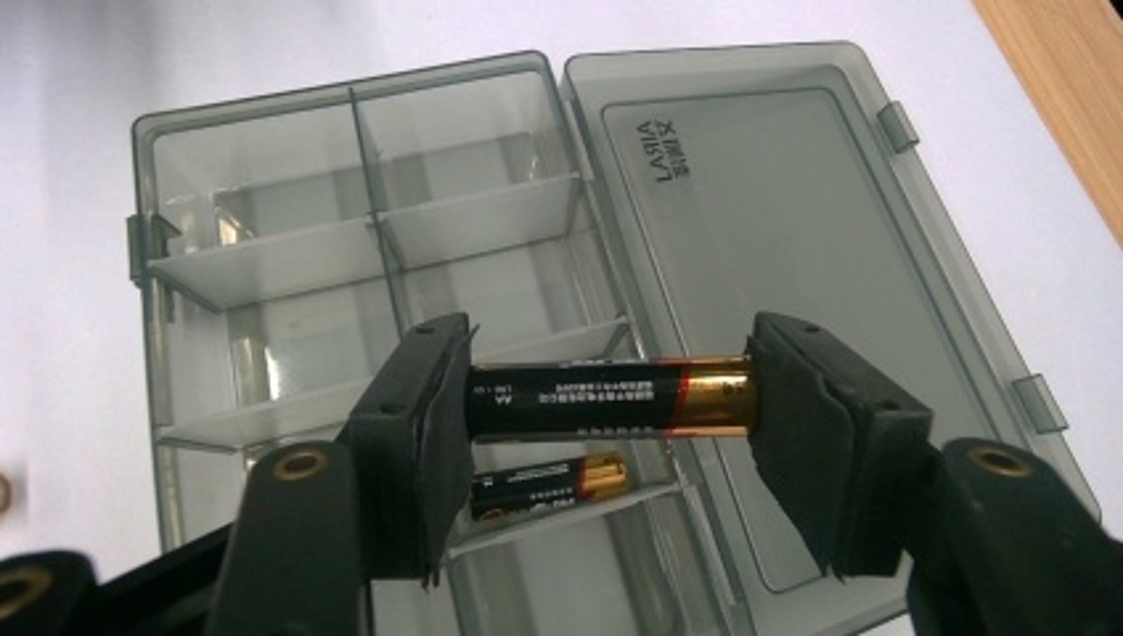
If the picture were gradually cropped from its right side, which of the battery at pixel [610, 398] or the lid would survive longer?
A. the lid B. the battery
B.
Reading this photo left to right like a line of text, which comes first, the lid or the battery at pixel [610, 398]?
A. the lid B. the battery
B.
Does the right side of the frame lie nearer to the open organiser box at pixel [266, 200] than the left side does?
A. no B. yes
A.
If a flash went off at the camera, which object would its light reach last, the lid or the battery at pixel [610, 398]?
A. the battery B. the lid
B.
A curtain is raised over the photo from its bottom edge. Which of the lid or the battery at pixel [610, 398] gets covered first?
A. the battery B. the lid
A.
